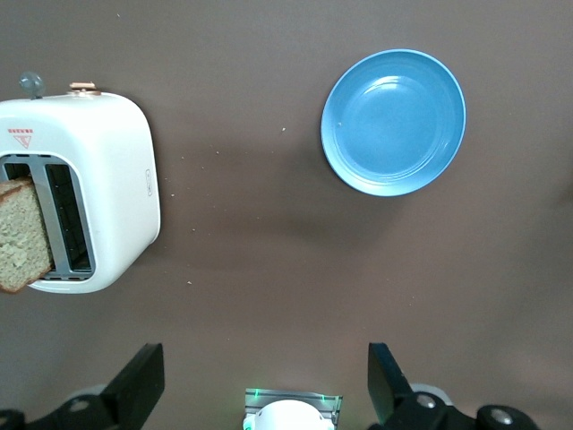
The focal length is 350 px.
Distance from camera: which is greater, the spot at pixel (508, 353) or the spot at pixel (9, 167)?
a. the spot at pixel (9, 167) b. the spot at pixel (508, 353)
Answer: b.
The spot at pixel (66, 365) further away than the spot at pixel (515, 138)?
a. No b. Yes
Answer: b.
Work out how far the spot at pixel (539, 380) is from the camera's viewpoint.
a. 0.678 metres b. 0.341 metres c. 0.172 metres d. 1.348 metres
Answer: a.
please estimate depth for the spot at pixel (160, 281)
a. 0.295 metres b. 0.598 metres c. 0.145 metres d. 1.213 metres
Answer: b.
